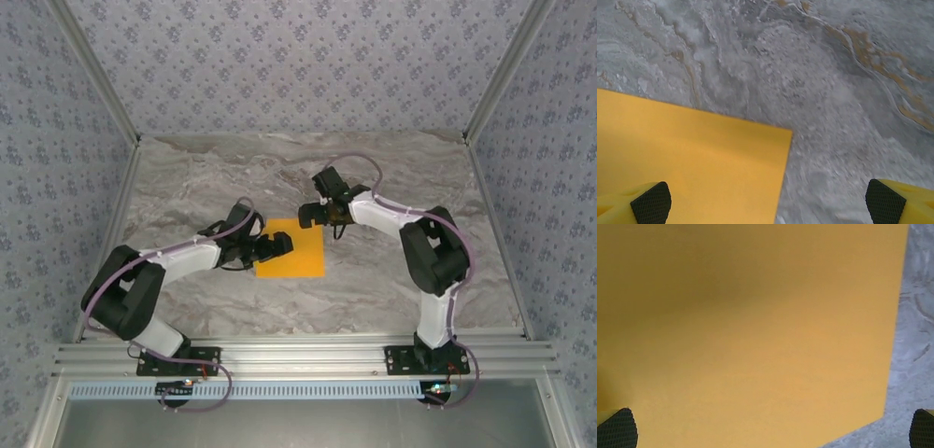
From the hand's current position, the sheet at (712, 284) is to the left.
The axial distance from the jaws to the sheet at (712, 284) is 0.038m.
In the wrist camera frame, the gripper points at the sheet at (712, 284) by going up.
